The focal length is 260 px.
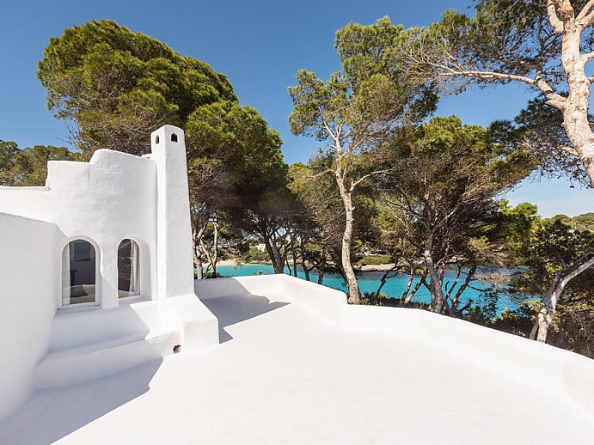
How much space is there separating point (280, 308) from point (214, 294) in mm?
3423

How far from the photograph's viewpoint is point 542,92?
27.5 feet

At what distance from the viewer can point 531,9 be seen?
8.58m

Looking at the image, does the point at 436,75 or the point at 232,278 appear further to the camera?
the point at 232,278

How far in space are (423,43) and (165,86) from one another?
396 inches

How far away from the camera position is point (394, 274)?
60.8ft

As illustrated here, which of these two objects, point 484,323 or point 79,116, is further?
point 484,323

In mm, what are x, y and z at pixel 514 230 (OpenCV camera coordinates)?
(10164, 388, 12547)

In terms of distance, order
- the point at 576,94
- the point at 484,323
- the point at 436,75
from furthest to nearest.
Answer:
1. the point at 484,323
2. the point at 436,75
3. the point at 576,94

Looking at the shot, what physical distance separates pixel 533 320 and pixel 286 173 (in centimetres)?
1622

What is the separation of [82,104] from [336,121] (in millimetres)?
10058

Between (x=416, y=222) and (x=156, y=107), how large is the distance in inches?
539

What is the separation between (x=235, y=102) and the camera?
12.6 m

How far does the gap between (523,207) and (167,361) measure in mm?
15479

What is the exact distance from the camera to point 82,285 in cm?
562

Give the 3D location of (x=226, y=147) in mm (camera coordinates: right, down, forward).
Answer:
(-3074, -3274, 11439)

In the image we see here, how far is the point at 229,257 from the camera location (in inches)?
911

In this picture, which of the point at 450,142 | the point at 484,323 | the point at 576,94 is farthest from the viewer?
the point at 484,323

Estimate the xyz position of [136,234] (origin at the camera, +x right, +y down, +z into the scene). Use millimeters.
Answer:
(-3731, 292, 6043)

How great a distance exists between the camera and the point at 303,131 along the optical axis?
12191 mm

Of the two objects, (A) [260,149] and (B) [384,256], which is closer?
(A) [260,149]

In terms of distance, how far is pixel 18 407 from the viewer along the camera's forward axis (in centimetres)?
366

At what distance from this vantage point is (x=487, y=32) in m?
9.06
